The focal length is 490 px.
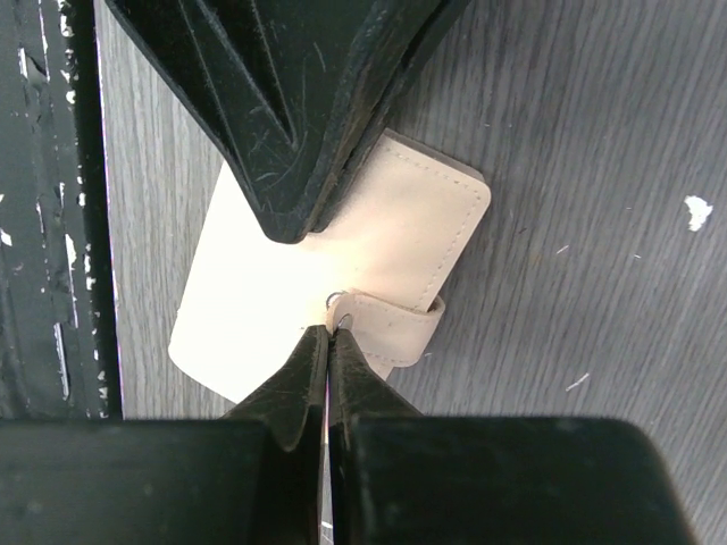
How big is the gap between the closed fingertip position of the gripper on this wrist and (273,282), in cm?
2.5

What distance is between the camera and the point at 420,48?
9.9 centimetres

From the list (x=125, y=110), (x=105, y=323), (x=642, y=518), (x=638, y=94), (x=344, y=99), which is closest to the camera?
(x=642, y=518)

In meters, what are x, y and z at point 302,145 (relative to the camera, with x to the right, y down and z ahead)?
(-0.014, -0.029, 0.111)

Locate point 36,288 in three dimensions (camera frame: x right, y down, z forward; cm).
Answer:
(-13.3, 0.7, 19.1)

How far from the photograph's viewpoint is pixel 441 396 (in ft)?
0.595

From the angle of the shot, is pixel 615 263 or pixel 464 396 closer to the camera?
pixel 615 263

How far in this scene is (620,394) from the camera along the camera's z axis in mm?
170

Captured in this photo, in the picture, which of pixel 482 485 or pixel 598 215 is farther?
pixel 598 215

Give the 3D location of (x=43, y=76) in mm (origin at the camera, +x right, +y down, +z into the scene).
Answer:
(-109, -67, 160)

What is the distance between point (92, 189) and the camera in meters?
0.174

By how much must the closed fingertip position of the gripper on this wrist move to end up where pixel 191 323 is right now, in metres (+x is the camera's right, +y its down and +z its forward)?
(-0.048, -0.002, 0.018)

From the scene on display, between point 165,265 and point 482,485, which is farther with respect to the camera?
point 165,265

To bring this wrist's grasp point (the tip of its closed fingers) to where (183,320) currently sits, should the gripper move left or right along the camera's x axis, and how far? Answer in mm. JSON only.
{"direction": "left", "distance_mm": 51}

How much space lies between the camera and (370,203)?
0.141 m

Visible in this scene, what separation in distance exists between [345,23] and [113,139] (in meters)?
0.115

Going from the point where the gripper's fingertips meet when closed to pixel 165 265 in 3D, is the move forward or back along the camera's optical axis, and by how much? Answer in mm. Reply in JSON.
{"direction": "forward", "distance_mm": 31}

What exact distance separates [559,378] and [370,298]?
0.074m

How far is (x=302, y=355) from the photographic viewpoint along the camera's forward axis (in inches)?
4.55

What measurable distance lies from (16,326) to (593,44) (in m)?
0.235

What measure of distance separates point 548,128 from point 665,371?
0.293 feet

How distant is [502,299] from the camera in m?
0.165

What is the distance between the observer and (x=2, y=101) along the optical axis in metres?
0.165

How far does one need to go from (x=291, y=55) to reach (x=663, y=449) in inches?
6.96

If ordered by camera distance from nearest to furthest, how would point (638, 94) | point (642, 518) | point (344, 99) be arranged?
point (642, 518) → point (344, 99) → point (638, 94)

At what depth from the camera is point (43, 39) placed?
0.156 meters
